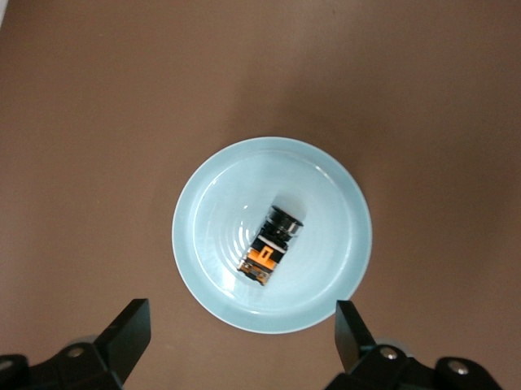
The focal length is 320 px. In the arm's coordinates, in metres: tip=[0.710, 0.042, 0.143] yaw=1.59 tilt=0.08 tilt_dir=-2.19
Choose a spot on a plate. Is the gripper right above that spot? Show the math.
Plate: at (203, 276)
Spot straight below the gripper: (259, 264)
Offset right in the image ≈ -0.056 m
Offset up in the image ≈ -0.019 m
Image right, in the arm's axes = (cos(yaw), sin(yaw)) = (cos(1.59), sin(1.59)) = (-0.019, 1.000)
Image up, in the arm's axes = (-sin(yaw), cos(yaw)) = (-1.000, -0.019)
Move = offset right × image right + offset up × image up = -0.056 × (-0.019, 1.000) + (-0.019) × (-1.000, -0.019) = (0.020, -0.056) m
New position = tip + move = (0.710, 0.042) + (0.020, -0.056) = (0.730, -0.014) m
Length of the move = √(0.020² + (-0.056)²) = 0.059 m
Lined up (within 0.02 m)? 0.059 ≥ 0.02, so no
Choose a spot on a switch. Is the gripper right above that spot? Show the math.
Switch: at (271, 245)
Spot straight below the gripper: (259, 264)
Offset right in the image ≈ 0.011 m
Offset up in the image ≈ 0.017 m
Image right, in the arm's axes = (cos(yaw), sin(yaw)) = (cos(1.59), sin(1.59)) = (-0.019, 1.000)
Image up, in the arm's axes = (-sin(yaw), cos(yaw)) = (-1.000, -0.019)
Move = offset right × image right + offset up × image up = 0.011 × (-0.019, 1.000) + 0.017 × (-1.000, -0.019) = (-0.017, 0.011) m
New position = tip + move = (0.710, 0.042) + (-0.017, 0.011) = (0.693, 0.053) m
Length of the move = √((-0.017)² + 0.011²) = 0.02025 m
Lined up (within 0.02 m)? 0.02025 ≥ 0.02, so no
